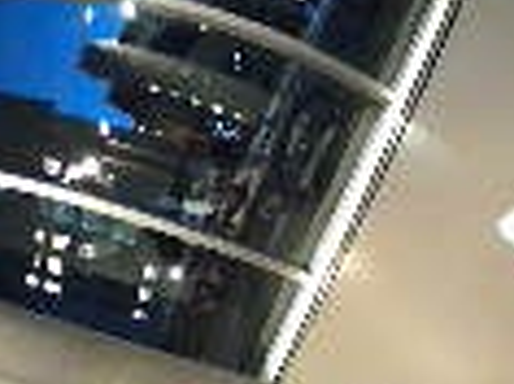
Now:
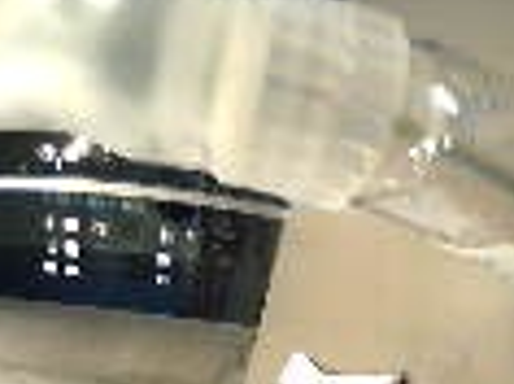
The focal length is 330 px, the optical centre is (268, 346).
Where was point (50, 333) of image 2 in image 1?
[40, 346]
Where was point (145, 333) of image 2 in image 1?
[138, 364]
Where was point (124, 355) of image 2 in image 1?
[113, 383]
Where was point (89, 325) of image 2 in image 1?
[82, 345]
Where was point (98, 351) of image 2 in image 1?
[87, 373]
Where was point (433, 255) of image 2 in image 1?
[506, 340]
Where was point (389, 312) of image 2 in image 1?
[460, 379]
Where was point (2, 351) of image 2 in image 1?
out of view
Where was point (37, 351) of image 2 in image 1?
[23, 361]
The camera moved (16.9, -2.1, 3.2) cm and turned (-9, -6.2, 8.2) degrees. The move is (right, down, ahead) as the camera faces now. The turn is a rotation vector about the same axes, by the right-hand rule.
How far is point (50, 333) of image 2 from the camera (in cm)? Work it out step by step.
In image 1: (40, 346)
Lens distortion: too large to triangulate
Estimated depth ≈ 165.3 cm
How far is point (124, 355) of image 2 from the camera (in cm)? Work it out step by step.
In image 1: (113, 383)
Lens distortion: too large to triangulate
Estimated depth ≈ 174.8 cm
